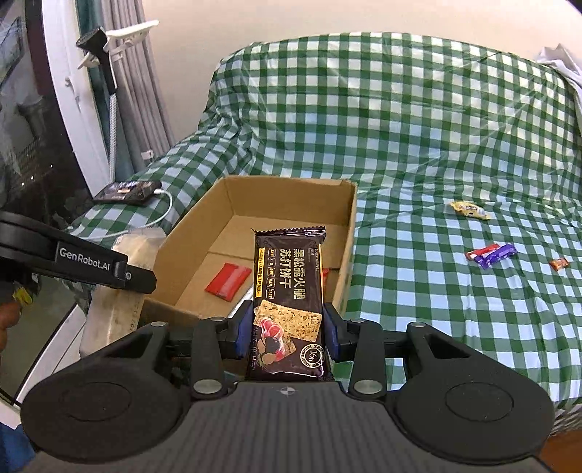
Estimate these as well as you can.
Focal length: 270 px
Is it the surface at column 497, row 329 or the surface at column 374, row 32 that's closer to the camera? surface at column 497, row 329
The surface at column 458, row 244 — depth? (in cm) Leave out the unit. 49.0
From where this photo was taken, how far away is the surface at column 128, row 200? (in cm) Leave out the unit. 44.7
